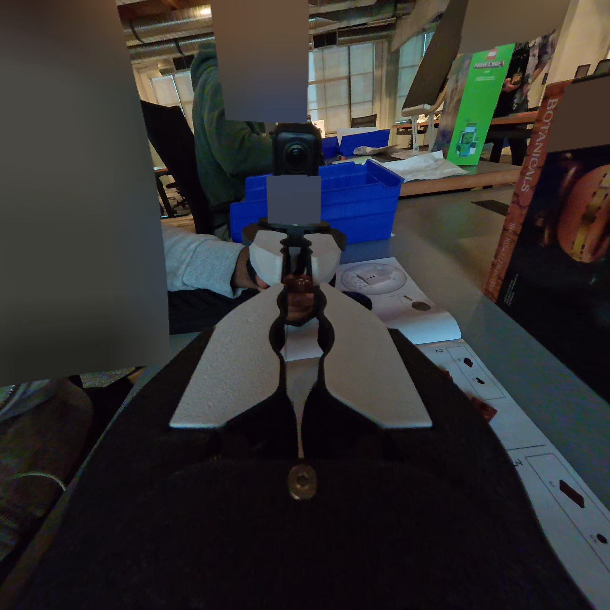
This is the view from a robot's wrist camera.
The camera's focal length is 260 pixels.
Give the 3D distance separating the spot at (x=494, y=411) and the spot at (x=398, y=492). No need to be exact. Approximately 18 cm.
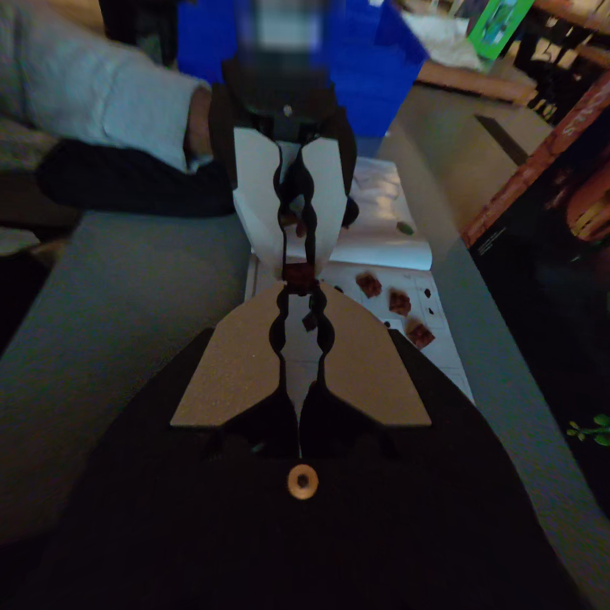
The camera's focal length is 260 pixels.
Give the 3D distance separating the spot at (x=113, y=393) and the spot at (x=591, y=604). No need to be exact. Approximately 29 cm.
